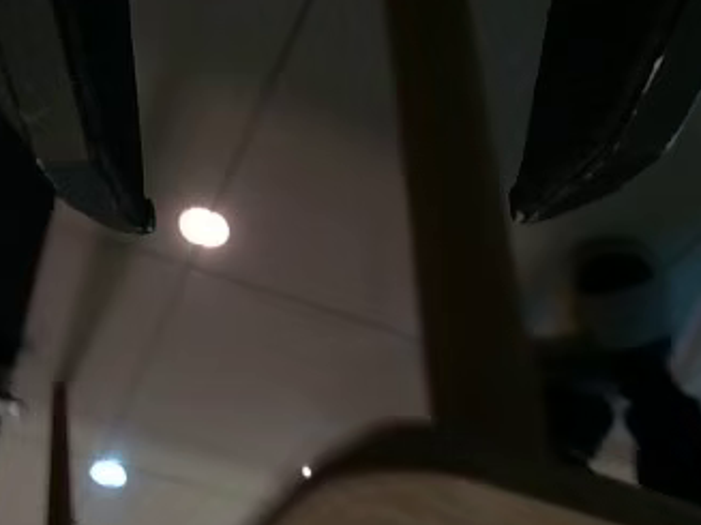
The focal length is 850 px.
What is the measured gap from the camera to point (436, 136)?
16.81 inches

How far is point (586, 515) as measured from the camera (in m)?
0.197

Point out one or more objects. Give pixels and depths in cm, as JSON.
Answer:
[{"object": "table leg", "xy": [429, 163], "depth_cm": 42.6}]

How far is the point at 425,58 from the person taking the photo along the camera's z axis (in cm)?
45.4

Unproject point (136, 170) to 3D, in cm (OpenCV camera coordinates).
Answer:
(-2.4, -1.0, 9.6)

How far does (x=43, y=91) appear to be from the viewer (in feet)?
0.245

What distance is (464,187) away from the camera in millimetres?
412

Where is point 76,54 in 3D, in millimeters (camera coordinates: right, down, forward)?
(-23, -18, 71)

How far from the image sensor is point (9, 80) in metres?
0.074

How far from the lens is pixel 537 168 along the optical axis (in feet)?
0.350

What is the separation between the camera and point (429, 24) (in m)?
0.466
